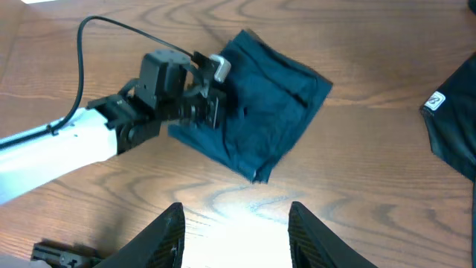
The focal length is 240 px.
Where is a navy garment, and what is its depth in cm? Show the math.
Location: (275, 88)
Endpoints: (215, 160), (284, 56)
Apparent span = √((284 − 215)² + (160 − 56)²) = 125 px
Real span ≈ 27.5 cm
Depth = focal length × real span ÷ apparent span = 240 × 27.5 ÷ 125 = 52.8 cm
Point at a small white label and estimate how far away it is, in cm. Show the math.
Location: (436, 99)
Endpoints: (429, 108), (441, 93)
Apparent span = √((441 − 429)² + (108 − 93)²) = 19 px
Real span ≈ 3.5 cm
Depth = focal length × real span ÷ apparent span = 240 × 3.5 ÷ 19 = 44.2 cm
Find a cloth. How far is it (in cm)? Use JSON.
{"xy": [448, 109], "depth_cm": 43.0}
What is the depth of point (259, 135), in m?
0.51
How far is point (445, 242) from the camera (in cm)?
39.7
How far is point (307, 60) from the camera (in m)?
0.53
